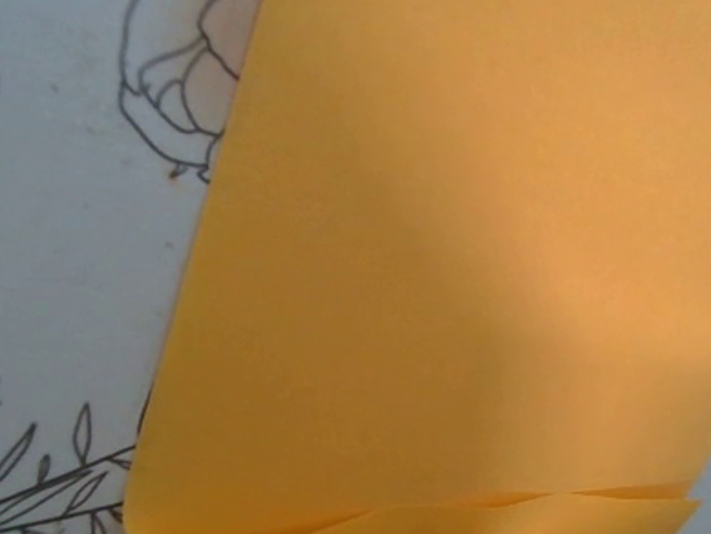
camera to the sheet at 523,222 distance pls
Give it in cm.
Roughly 7.3 centimetres from the viewpoint.
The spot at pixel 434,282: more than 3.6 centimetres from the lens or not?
yes
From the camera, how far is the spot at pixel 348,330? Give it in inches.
It's 2.6 inches away.
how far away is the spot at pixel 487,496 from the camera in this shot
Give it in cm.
It's roughly 8.9 centimetres from the lens.
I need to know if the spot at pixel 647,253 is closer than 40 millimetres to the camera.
no
